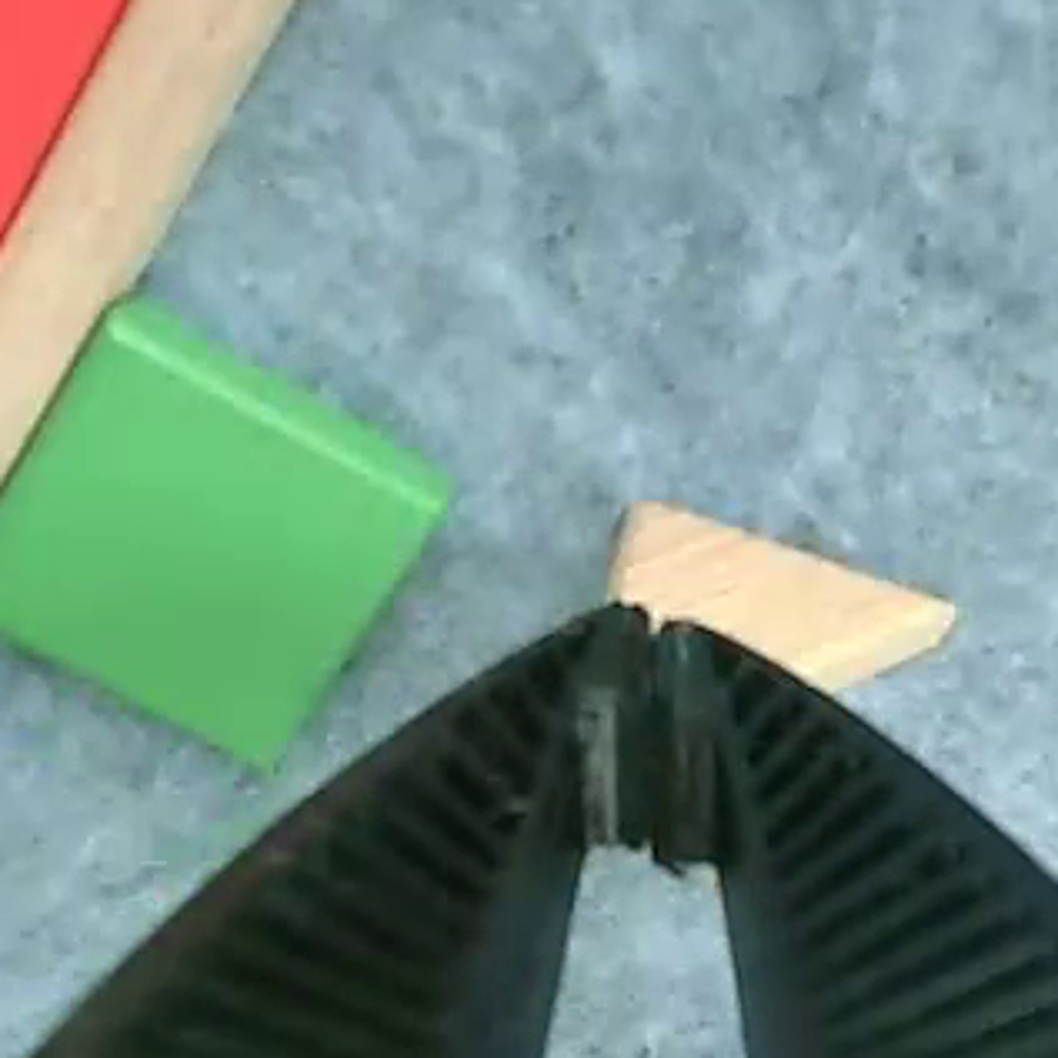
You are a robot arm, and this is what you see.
* **the green square at x=198, y=535 physical width:** 3 centimetres.
